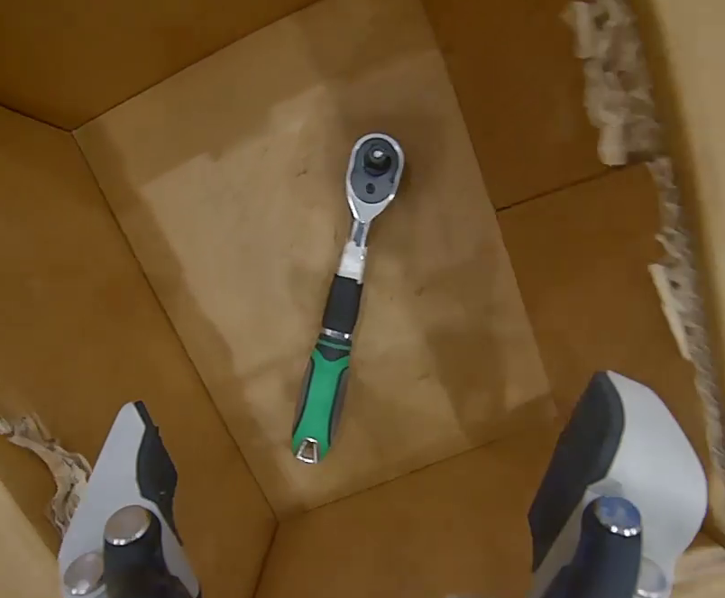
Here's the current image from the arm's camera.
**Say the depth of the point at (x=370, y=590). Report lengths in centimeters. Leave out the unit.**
22.1

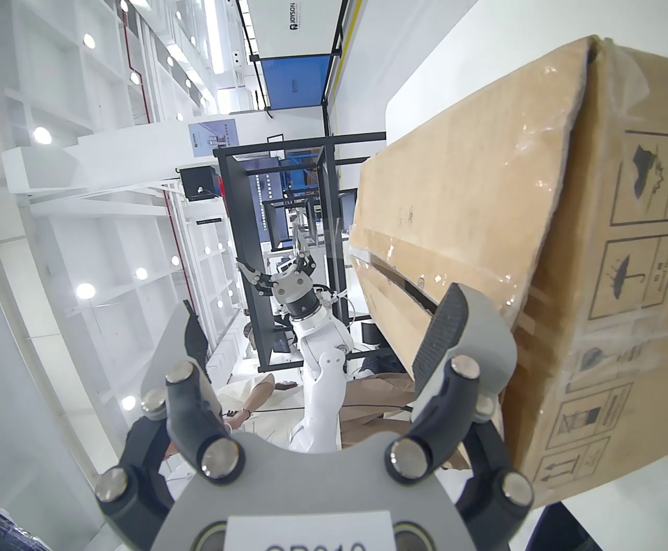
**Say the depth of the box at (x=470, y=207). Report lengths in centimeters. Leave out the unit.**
13.7

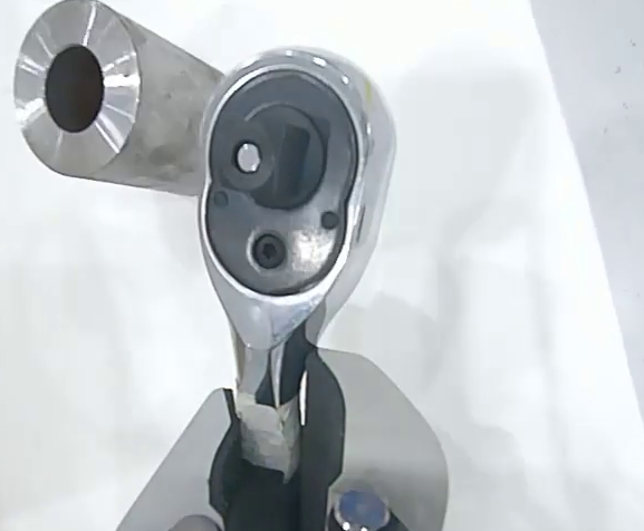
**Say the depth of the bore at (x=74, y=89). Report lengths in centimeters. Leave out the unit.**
13.6

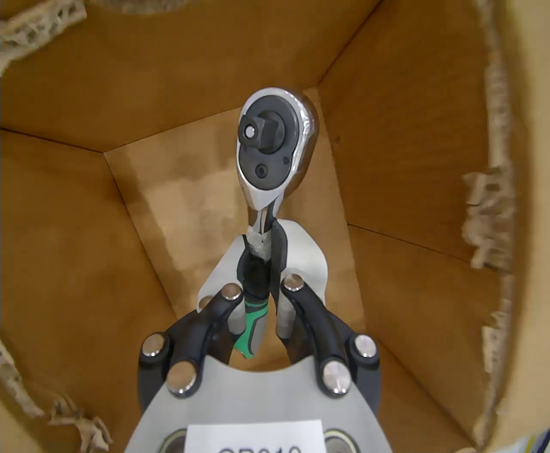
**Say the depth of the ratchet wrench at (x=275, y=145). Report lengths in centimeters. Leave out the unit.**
8.6

